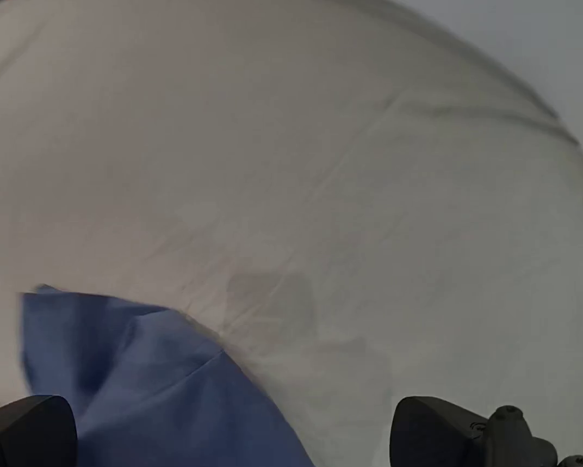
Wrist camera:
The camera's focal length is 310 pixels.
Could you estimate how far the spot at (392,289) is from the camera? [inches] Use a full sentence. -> The camera is separated from the spot at (392,289) by 8.7 in.
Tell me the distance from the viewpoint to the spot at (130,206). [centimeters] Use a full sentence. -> Along the camera's viewing axis, the spot at (130,206) is 20.1 cm out.
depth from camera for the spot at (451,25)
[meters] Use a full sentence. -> The spot at (451,25) lies at roughly 0.699 m from the camera.
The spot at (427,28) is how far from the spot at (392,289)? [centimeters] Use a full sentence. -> A straight line from the spot at (392,289) to the spot at (427,28) would be 76.5 cm long.
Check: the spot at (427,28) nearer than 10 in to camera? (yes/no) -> no
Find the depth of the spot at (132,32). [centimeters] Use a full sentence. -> Looking through the camera, the spot at (132,32) is about 33.8 cm away.
